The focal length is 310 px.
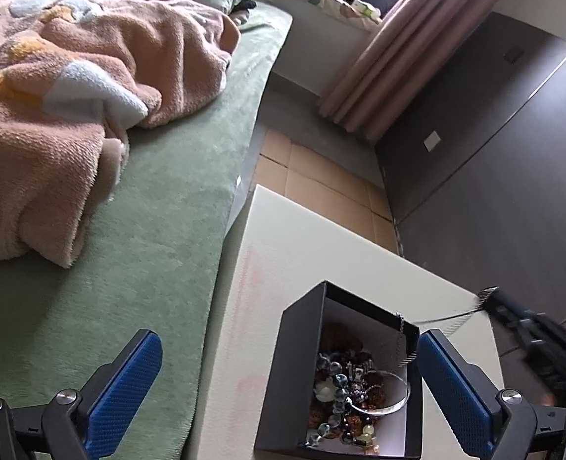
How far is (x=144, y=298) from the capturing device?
194 mm

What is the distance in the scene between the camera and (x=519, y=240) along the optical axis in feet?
2.332

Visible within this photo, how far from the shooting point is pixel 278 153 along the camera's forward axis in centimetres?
122.3

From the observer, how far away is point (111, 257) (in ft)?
0.643

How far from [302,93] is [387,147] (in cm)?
57.2

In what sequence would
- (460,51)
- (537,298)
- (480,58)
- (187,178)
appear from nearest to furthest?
(187,178) < (537,298) < (480,58) < (460,51)

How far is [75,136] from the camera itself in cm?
15.5

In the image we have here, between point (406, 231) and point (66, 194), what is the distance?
49.97 inches

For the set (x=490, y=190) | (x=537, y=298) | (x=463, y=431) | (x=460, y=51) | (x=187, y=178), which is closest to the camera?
(x=463, y=431)

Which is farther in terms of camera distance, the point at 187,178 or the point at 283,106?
the point at 283,106

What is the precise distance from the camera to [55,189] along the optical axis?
143 millimetres

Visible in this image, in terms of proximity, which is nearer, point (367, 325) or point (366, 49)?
point (367, 325)

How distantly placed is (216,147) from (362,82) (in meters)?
1.322

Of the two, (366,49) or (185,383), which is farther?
(366,49)

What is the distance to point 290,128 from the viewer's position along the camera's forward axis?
1.401m

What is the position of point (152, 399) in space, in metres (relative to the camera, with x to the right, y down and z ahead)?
(-0.082, 0.105, 0.156)

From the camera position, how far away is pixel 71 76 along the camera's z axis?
154 mm

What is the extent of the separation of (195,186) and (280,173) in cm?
88.9

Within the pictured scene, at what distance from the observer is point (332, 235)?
339mm

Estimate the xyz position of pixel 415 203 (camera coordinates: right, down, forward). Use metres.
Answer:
(0.580, -0.122, 1.244)

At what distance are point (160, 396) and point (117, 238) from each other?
119 mm

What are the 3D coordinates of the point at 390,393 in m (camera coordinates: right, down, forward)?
(0.087, 0.132, 0.212)

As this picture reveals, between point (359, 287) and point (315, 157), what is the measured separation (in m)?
1.110
